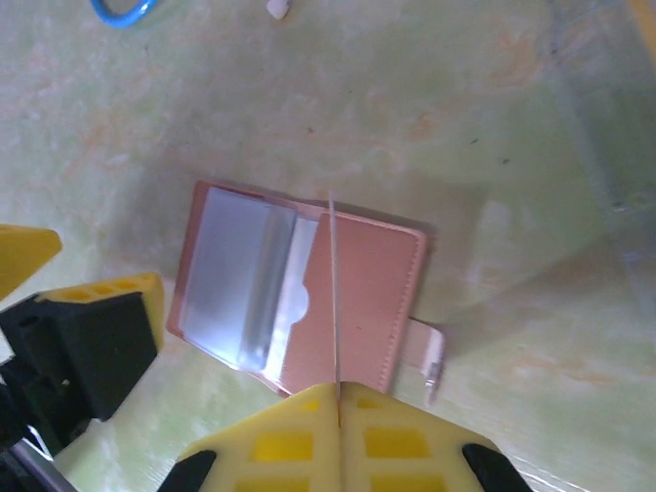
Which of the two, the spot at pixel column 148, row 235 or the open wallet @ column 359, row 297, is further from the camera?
spot at pixel column 148, row 235
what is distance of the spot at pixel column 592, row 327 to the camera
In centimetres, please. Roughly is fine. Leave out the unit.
15
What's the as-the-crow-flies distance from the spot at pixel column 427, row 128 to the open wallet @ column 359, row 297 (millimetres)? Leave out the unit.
90
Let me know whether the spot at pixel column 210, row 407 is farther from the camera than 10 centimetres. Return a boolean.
True
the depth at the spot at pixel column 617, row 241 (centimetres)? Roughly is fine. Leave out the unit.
15
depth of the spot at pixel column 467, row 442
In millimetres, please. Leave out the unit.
64
